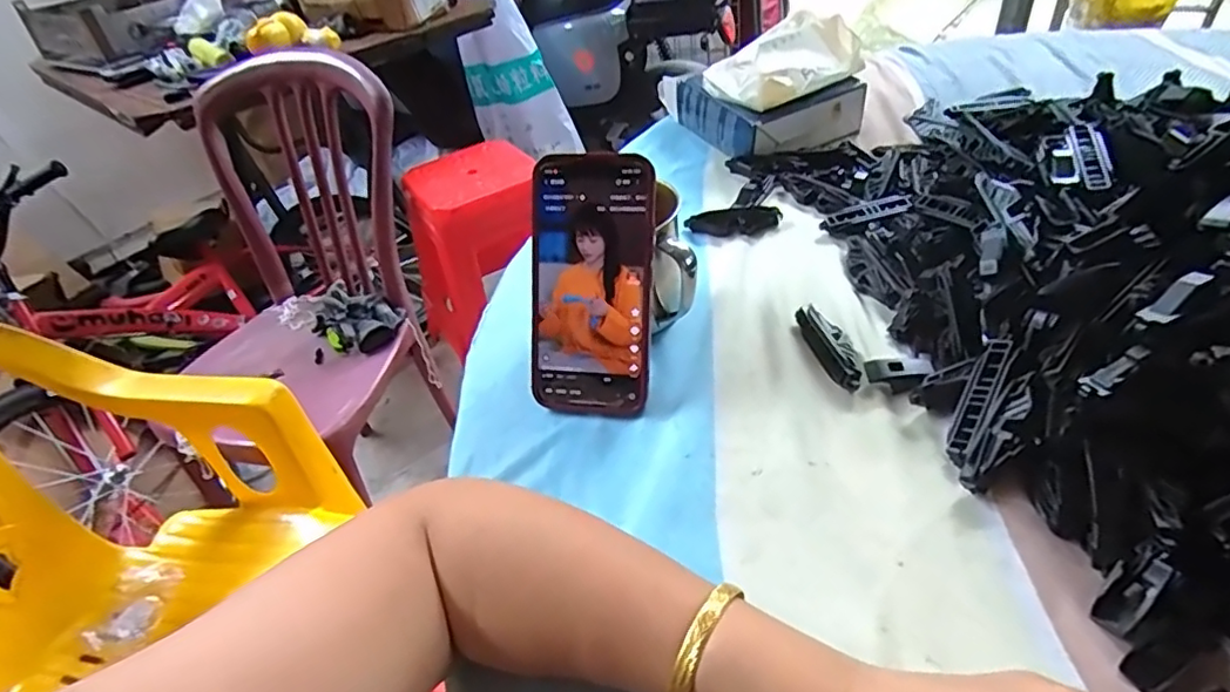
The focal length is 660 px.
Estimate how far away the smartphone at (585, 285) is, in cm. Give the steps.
Opposite edges: (595, 154), (591, 414)
True size parallel to the image plane ~ 16.4 cm
Apparent size = sqrt((595 - 591)**2 + (414 - 154)**2) = 260 px
Distance from the camera = focal length * true size / apparent size = 660 * 16.4 / 260 = 41.6 cm
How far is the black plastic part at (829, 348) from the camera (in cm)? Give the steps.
Opposite edges: (803, 305), (859, 388)
True size parallel to the image plane ~ 6.6 cm
Apparent size = sqrt((859 - 803)**2 + (388 - 305)**2) = 100 px
Distance from the camera = focal length * true size / apparent size = 660 * 6.6 / 100 = 43.6 cm
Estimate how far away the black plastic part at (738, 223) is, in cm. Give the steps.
Opposite edges: (684, 224), (781, 218)
True size parallel to the image plane ~ 8.3 cm
Apparent size = sqrt((781 - 684)**2 + (224 - 218)**2) = 97 px
Distance from the camera = focal length * true size / apparent size = 660 * 8.3 / 97 = 56.5 cm
